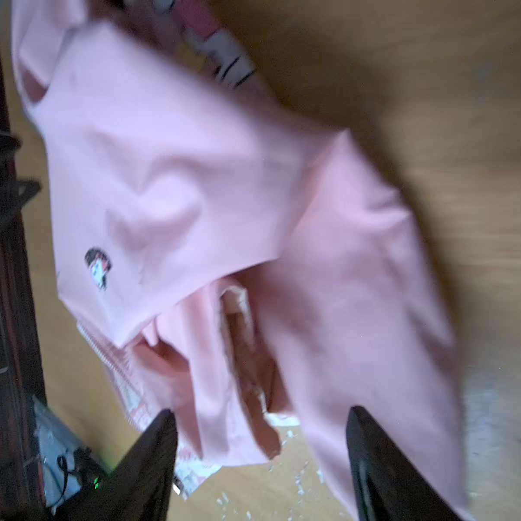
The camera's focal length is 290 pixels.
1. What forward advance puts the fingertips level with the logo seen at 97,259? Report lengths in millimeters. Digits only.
177
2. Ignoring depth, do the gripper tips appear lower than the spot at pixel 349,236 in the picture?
yes
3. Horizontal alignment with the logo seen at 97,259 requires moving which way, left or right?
left
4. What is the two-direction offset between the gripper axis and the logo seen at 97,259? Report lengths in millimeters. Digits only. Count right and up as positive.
-143, -33
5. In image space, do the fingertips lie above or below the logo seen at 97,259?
below
